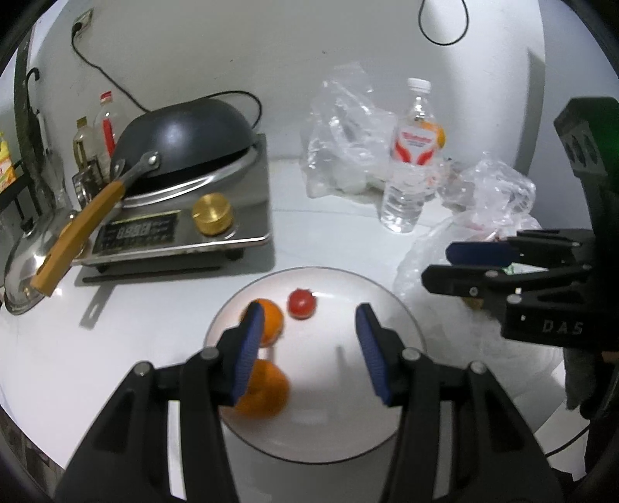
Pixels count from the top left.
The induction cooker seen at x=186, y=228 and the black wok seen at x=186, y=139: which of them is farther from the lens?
The black wok

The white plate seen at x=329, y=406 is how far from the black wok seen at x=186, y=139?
37.0 cm

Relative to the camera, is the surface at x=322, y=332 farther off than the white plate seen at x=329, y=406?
Yes

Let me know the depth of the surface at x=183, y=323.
21.4 cm

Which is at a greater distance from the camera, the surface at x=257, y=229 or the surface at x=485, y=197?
The surface at x=485, y=197

